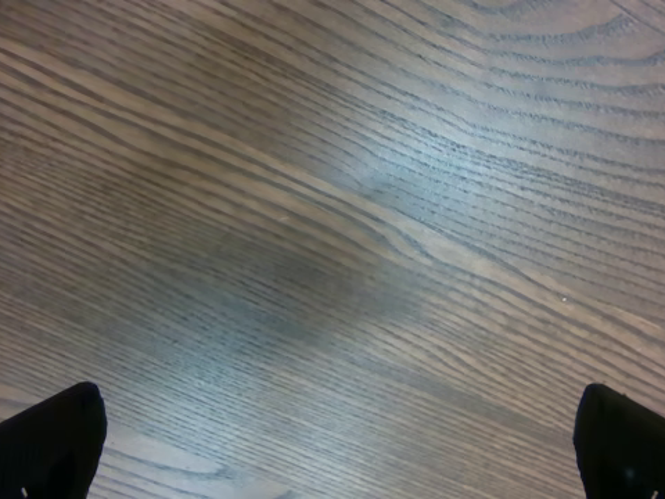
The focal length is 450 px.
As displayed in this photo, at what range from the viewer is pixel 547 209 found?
0.710 feet

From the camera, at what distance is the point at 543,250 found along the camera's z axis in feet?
0.723

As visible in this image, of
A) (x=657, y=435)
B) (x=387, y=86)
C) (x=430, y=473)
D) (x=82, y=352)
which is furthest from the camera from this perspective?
(x=430, y=473)

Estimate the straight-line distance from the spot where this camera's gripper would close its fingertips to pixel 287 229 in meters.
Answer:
0.129

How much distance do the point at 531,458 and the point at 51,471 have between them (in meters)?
0.243

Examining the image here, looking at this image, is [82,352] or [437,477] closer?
[82,352]

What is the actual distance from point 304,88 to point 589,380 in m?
0.209

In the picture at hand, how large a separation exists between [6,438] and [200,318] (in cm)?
15.6

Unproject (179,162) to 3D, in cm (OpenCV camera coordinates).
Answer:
(-7.1, -4.0, 20.7)

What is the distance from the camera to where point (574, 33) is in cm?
20.0

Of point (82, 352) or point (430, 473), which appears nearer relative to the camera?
point (82, 352)

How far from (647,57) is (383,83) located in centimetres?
12.1

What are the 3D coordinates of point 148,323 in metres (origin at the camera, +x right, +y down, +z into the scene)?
(-0.092, 0.037, 0.224)

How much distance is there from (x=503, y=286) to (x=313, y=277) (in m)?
0.095

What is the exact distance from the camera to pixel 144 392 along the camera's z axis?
0.232m

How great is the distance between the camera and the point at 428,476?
0.810ft

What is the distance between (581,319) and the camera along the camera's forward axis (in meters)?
0.229

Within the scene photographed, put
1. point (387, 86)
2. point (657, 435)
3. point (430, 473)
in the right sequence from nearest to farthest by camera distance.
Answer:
point (657, 435) < point (387, 86) < point (430, 473)

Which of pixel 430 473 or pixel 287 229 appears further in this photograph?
pixel 430 473

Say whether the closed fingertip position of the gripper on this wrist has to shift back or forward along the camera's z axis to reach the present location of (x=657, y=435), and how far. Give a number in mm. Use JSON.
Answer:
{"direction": "back", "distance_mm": 24}

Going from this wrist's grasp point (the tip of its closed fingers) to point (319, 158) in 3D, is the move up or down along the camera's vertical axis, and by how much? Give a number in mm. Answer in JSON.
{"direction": "up", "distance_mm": 76}

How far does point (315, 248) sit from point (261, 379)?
0.243ft

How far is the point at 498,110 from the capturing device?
8.10 inches

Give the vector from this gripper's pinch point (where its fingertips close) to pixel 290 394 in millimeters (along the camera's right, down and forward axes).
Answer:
(-21, 41, 139)

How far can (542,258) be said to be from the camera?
0.726ft

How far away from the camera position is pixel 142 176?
0.683 feet

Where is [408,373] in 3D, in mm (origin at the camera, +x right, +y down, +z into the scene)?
(39, 64, 233)
